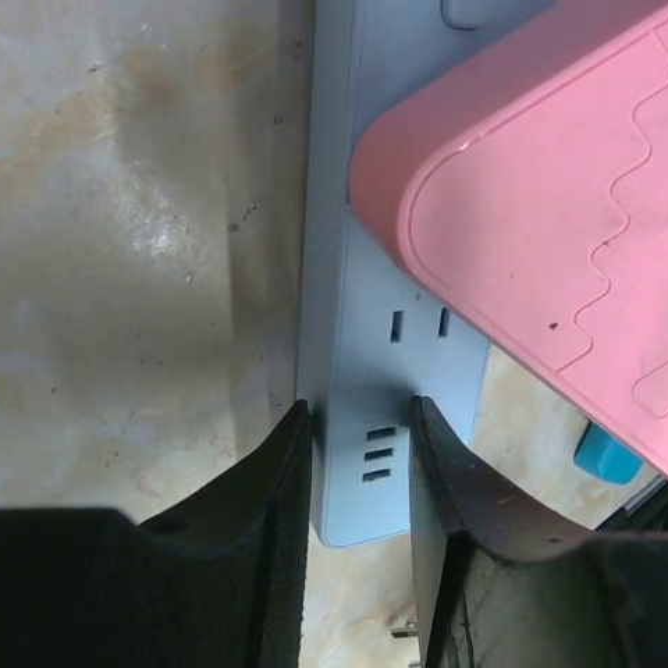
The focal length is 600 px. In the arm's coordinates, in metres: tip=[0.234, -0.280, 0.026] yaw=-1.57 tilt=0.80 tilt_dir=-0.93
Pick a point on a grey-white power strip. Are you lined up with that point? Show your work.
Grey-white power strip: pixel (390, 348)
Spot straight below the gripper: (362, 412)
Gap right in the picture ≈ -0.001 m
Gap up in the picture ≈ 0.021 m
Picture right, in the arm's axes = (cos(yaw), sin(yaw)) = (cos(-1.57), sin(-1.57)) = (0.001, -1.000)
Picture up, in the arm's axes = (-sin(yaw), cos(yaw)) = (1.000, 0.001)
Move = gap right × picture right + gap up × picture up = -0.001 × (0.001, -1.000) + 0.021 × (1.000, 0.001) = (0.021, 0.001) m
Goal = tip + move = (0.234, -0.280) + (0.021, 0.001) = (0.255, -0.279) m
Length of the move = √(0.021² + 0.001²) = 0.021 m
Lined up (within 0.02 m)? 0.021 ≥ 0.02, so no
